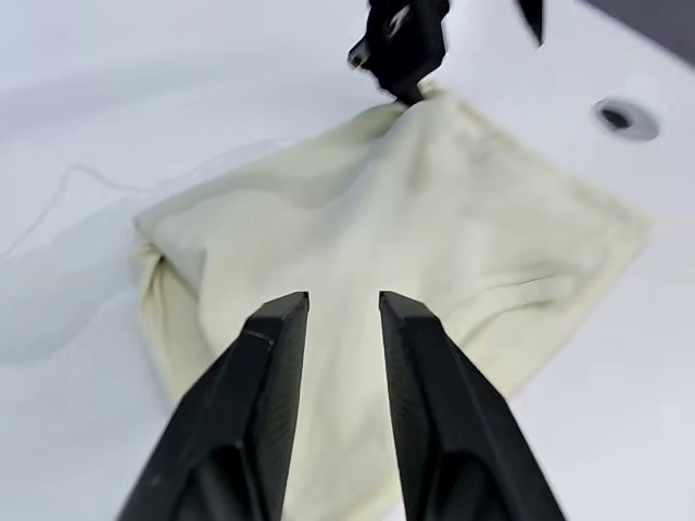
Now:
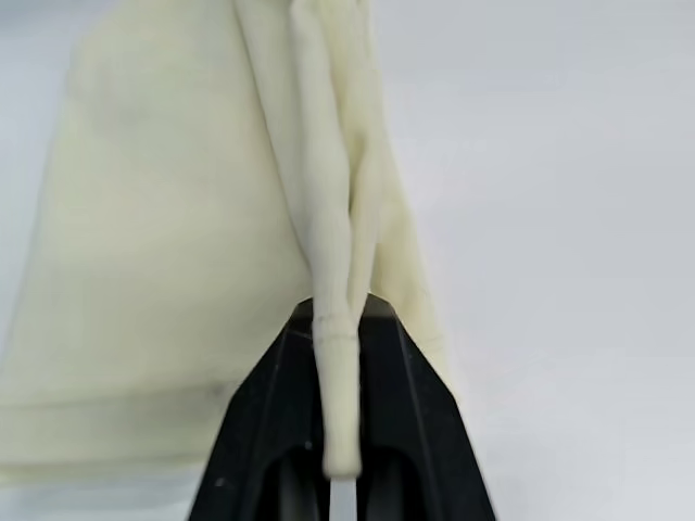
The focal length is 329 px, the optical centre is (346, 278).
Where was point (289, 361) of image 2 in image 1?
on the gripper
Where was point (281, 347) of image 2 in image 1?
on the gripper
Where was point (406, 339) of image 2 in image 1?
on the gripper
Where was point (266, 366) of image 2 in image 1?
on the gripper
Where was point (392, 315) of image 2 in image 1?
on the gripper
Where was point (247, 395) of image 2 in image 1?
on the gripper
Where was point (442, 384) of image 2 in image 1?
on the gripper
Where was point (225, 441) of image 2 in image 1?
on the gripper
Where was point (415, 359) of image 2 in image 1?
on the gripper
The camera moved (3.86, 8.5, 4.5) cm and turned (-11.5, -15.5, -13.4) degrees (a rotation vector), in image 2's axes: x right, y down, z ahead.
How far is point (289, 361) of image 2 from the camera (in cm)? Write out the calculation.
Match in image 1: it moves with the camera, so can't triangulate
Estimated depth ≈ 6.0 cm
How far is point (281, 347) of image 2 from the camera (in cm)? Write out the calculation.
Match in image 1: it moves with the camera, so can't triangulate
Estimated depth ≈ 6.2 cm
